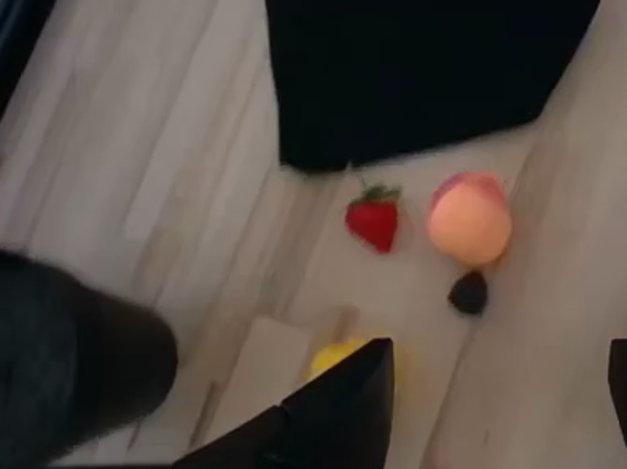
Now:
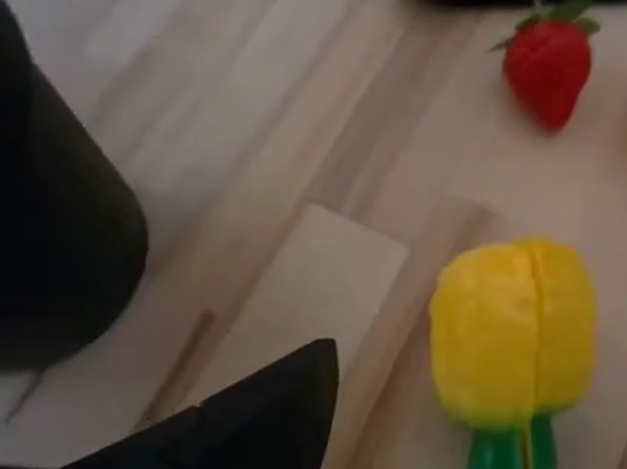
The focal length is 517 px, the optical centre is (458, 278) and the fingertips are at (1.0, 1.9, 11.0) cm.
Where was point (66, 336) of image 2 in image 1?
[147, 404]
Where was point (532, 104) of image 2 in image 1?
[370, 240]
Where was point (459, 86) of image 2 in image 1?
[331, 227]
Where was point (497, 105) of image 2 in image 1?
[353, 239]
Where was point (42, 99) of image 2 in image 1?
[109, 314]
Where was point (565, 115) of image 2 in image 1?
[389, 246]
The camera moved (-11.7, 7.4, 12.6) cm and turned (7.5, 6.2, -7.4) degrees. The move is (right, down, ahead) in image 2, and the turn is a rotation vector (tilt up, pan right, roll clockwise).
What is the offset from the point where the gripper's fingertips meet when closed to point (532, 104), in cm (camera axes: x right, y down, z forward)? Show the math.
Match in image 1: (370, 240)
Lens distortion: small
Corrected for the turn = (370, 240) rotated by (-7.5, -6.2, 7.4) degrees = (313, 293)
Disparity in x = 313 - 532 = -219 px
Pixels from centre = 313 - 458 = -145 px
Depth = (focal length × move right - pixels from centre × move ahead) / disparity = (517 × (-11.7) - (-145) × 12.6) / (-219) = (-6048.9 - (-1827)) / (-219) = -4221.9 / (-219) = 19.3 cm
Right of the camera = (x - centre x) × depth / focal length = (532 - 458) × 19.3 / 517 = 2.8 cm
Down from the camera = (y - centre y) × depth / focal length = (104 - 278) × 19.3 / 517 = -6.5 cm
Offset = (right, down, depth) - fingertips = (2.8, -6.5, 19.3) - (1.0, 1.9, 11.0) = (1.8, -8.4, 8.3) cm
Between the fingers? no
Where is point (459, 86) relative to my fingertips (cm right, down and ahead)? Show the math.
Match in image 1: (331, 227)
Lens distortion: small
Corrected for the turn = (331, 227) rotated by (-7.5, -6.2, 7.4) degrees = (274, 274)
Disparity in y = 274 - 86 = 188 px
Pixels from centre = 274 - 278 = -4 px
Depth = (focal length × move down - pixels from centre × move ahead) / disparity = (517 × 7.4 - (-4) × 12.6) / 188 = (3825.8 - (-50.4)) / 188 = 3876.2 / 188 = 20.6 cm
Right of the camera = (x - centre x) × depth / focal length = (459 - 458) × 20.6 / 517 = 0.0 cm
Down from the camera = (y - centre y) × depth / focal length = (86 - 278) × 20.6 / 517 = -7.7 cm
Offset = (right, down, depth) - fingertips = (0.0, -7.7, 20.6) - (1.0, 1.9, 11.0) = (-1.0, -9.6, 9.6) cm
Between the fingers? no
